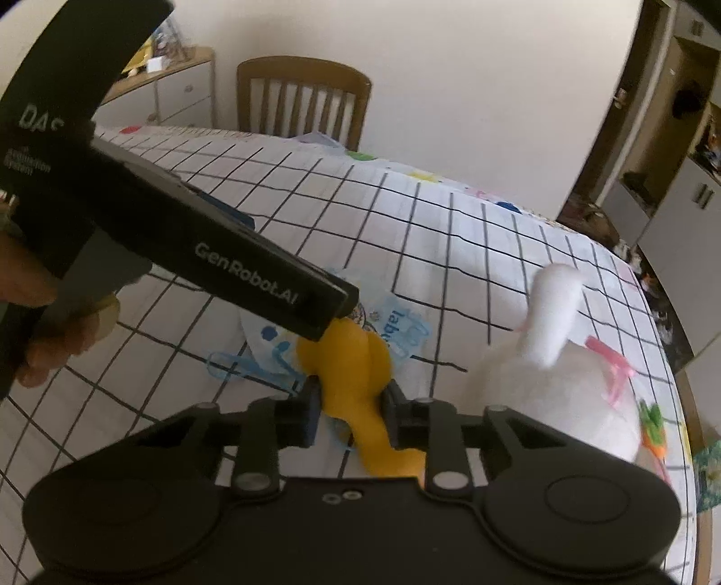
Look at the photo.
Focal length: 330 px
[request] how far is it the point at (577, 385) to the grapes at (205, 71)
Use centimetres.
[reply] not visible
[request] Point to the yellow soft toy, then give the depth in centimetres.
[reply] (356, 360), 12.9 centimetres
